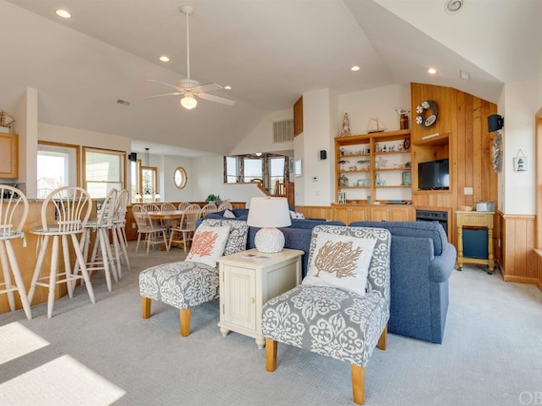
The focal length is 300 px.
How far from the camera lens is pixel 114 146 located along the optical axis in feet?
22.6

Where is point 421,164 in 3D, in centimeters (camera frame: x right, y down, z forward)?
(286, -74, 577)

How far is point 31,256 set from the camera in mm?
3085

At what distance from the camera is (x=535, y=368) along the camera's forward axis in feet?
6.32

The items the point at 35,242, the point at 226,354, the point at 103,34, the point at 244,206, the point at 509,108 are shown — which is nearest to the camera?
the point at 226,354

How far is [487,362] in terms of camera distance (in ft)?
6.55

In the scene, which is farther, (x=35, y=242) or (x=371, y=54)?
(x=371, y=54)

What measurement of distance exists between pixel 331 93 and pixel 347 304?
562 centimetres

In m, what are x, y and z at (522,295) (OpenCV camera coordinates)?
(2.75, 1.01, 3.34)

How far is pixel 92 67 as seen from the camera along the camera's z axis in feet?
16.8

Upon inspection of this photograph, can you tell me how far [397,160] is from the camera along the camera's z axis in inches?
250

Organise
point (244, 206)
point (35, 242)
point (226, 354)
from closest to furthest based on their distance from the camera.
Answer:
point (226, 354) < point (35, 242) < point (244, 206)

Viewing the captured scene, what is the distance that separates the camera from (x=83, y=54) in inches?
191

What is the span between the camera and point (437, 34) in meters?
3.43

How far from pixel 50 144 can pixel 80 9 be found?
10.1 ft

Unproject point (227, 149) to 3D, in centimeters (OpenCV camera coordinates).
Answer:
(-137, -166, 941)

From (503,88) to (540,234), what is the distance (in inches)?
72.3

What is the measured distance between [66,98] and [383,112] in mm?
6197

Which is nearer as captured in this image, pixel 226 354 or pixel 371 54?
pixel 226 354

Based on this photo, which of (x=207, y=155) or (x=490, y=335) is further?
(x=207, y=155)

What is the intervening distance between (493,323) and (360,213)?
3566 mm

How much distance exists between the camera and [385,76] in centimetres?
585

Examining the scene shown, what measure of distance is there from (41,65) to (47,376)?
487 cm
